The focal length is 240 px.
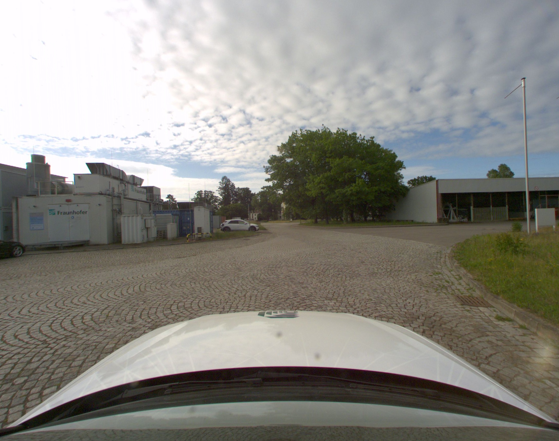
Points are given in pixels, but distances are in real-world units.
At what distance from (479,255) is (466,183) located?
3007cm

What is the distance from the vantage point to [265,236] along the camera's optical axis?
22998 millimetres

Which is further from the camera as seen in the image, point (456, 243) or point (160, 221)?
point (160, 221)

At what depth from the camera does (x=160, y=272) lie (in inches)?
286

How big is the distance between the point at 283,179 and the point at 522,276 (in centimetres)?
3558

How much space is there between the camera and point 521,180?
108ft

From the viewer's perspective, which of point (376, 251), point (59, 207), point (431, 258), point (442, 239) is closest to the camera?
point (431, 258)

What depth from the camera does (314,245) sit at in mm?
13408

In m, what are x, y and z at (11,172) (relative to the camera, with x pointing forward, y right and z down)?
(16.87, -18.96, -3.38)

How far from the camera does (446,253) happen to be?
982 cm

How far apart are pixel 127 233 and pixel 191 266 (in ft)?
39.3

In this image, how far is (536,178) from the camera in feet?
109

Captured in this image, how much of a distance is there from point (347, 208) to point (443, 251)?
26231 millimetres

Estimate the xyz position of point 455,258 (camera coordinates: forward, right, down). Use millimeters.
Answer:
(7919, 5606, 1180)

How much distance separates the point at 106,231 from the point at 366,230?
22.8m

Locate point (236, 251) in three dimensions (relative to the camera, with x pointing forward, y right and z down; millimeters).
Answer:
(12151, -2135, 1527)

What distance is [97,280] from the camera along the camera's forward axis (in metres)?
6.49

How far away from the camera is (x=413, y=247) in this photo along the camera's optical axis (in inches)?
443

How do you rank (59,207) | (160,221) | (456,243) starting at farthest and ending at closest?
(160,221) > (59,207) > (456,243)

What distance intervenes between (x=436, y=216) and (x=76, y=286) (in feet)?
120

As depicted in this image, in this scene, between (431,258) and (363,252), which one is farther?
(363,252)

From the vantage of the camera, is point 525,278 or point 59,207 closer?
point 525,278

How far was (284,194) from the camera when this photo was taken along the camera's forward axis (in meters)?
45.3
